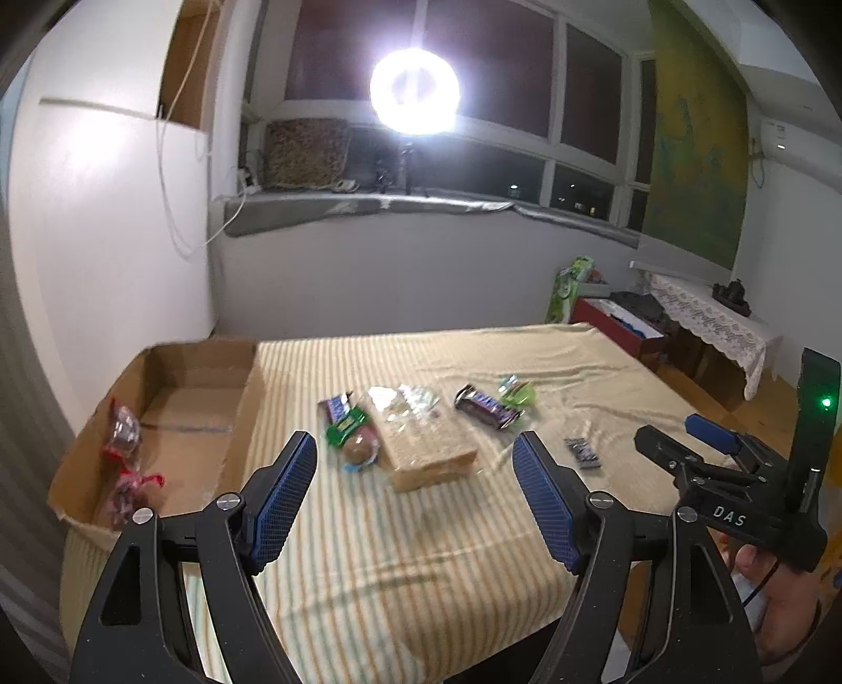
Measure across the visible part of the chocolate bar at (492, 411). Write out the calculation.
True span ≈ 7.1 cm
Endpoints: (457, 393), (513, 422)
Apparent span = sqrt((513 - 457)^2 + (422 - 393)^2) = 63 px
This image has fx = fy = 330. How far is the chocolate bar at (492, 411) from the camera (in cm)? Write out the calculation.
Distance from the camera = focal length * true span / apparent span = 330 * 7.1 / 63 = 37.2 cm
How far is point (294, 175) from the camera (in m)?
1.204
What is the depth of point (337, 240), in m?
0.794
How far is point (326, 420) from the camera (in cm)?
32.9
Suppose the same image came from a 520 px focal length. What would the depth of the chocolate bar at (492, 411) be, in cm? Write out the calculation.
Distance from the camera = focal length * true span / apparent span = 520 * 7.1 / 63 = 58.6 cm
